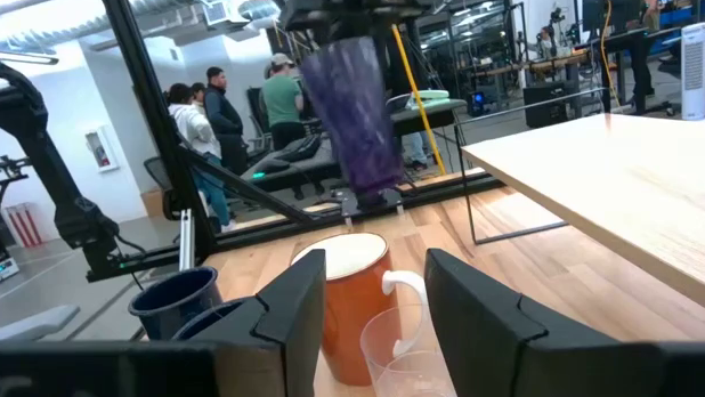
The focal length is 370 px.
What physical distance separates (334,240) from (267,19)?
15.314 feet

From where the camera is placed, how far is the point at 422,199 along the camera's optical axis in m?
0.761

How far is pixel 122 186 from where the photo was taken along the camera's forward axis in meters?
4.449

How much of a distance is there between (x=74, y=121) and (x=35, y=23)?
1024 millimetres

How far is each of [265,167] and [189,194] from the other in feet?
1.615

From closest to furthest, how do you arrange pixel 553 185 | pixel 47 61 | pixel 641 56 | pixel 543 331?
1. pixel 543 331
2. pixel 553 185
3. pixel 641 56
4. pixel 47 61

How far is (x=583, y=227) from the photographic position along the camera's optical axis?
0.245 m

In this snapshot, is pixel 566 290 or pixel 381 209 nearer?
pixel 566 290

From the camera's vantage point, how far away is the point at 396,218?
0.727m

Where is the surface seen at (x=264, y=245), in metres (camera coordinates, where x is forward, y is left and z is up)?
(0.759, 0.182, -0.097)

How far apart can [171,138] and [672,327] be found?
77.8 cm

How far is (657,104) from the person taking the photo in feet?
12.698

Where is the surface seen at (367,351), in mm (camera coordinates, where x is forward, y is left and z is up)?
(282, -12, -117)

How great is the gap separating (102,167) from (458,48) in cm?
433.0

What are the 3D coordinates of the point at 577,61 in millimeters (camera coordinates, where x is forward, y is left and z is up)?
(3712, -2264, 1383)

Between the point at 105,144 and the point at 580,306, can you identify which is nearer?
the point at 580,306

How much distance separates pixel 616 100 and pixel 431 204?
4.060m

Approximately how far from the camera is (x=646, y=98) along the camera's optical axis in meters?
3.801

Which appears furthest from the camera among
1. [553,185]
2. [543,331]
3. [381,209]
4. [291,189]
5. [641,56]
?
[641,56]

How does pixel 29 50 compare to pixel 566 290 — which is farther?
pixel 29 50

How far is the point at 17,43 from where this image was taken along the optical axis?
3738 mm

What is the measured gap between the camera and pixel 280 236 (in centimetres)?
78.0

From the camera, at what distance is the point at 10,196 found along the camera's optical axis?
388.5 cm
